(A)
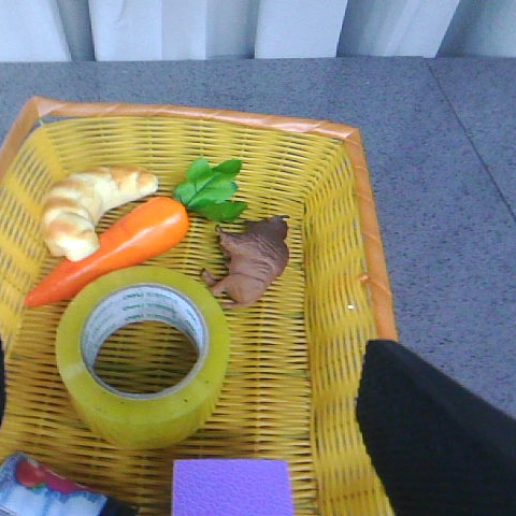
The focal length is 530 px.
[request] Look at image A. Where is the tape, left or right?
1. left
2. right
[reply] 1
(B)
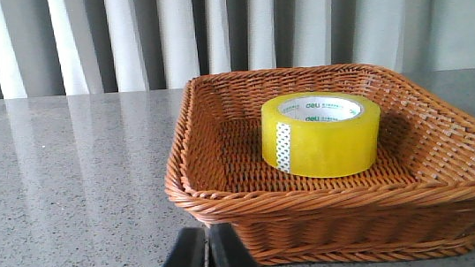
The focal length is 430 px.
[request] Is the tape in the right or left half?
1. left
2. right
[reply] 2
